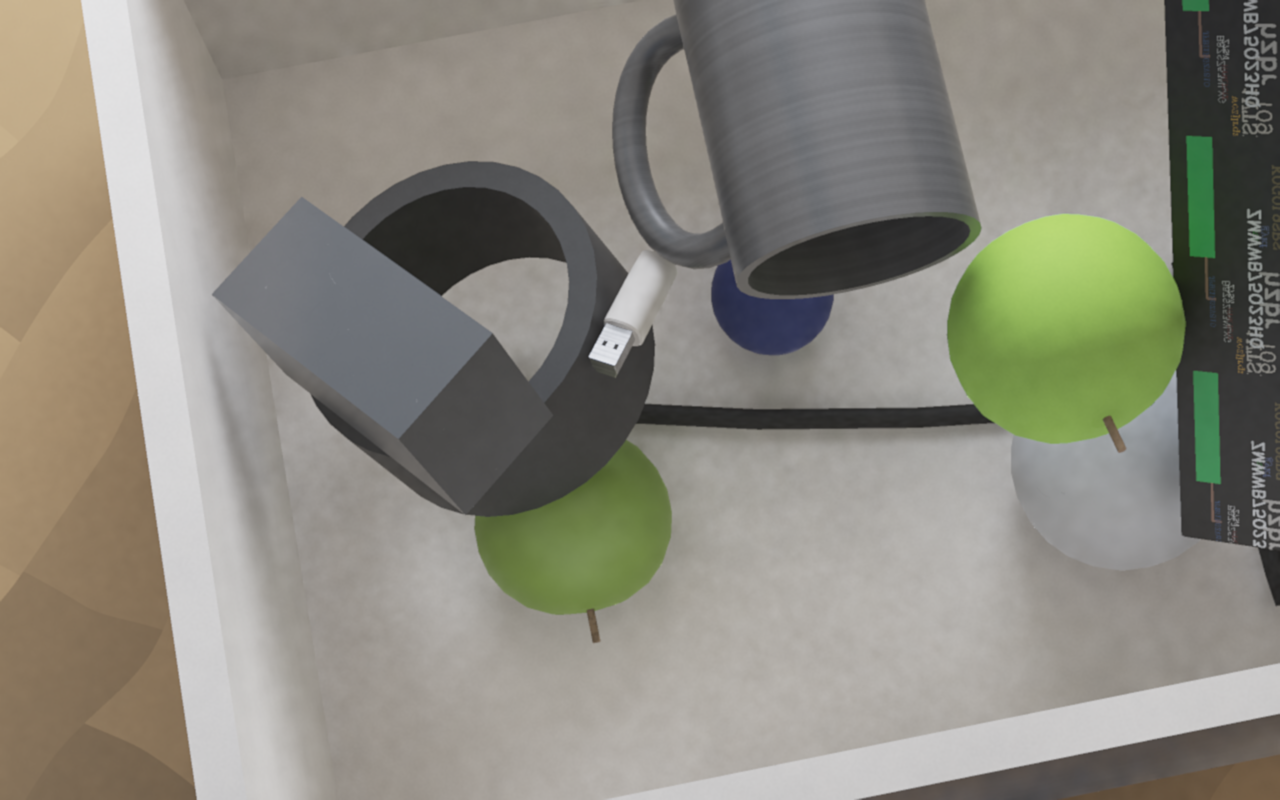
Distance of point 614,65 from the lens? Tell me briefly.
The distance from the camera to point 614,65 is 76.2 centimetres.
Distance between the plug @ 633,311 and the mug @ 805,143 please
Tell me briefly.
From the plug @ 633,311 to the mug @ 805,143 it is 8.3 centimetres.
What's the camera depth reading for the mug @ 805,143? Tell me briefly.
The distance between the lens and the mug @ 805,143 is 56.6 centimetres.
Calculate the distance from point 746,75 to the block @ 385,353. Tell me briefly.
The real-world distance between point 746,75 and the block @ 385,353 is approximately 11.7 centimetres.
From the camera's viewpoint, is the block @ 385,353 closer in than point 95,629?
yes
